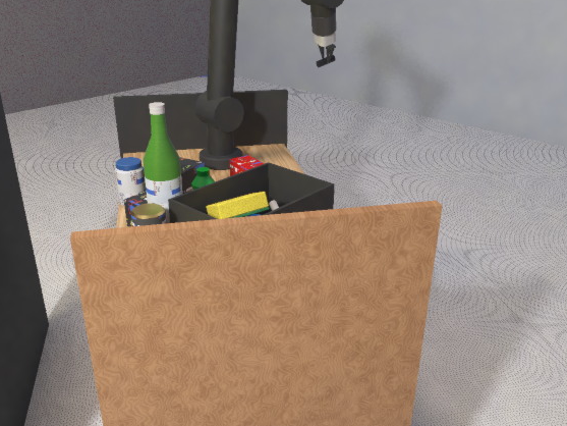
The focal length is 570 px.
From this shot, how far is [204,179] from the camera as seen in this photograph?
1.34m

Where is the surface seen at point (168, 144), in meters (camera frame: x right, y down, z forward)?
(-0.236, -0.141, 1.170)

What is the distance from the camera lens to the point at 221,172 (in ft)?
5.37

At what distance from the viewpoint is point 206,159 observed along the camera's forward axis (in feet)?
5.41

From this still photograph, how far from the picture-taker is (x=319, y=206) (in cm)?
123.2

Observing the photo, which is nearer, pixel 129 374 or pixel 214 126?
pixel 129 374

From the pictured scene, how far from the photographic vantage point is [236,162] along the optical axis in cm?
151.4

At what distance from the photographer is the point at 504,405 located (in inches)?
65.34

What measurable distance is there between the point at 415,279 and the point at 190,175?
30.91 inches

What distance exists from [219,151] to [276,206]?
45.3cm

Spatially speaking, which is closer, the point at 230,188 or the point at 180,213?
the point at 180,213

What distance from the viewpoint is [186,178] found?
1.50 m

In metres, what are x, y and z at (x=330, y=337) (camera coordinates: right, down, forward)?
(0.076, 0.202, 0.918)

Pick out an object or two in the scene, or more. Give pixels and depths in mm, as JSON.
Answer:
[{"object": "jar", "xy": [129, 177], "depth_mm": 1376}, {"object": "sponge", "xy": [239, 206], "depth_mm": 1180}, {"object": "bottle", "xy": [161, 162], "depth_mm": 1162}]

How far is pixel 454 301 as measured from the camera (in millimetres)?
2146

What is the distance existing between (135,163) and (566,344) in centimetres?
152.6

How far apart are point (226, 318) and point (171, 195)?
0.42m
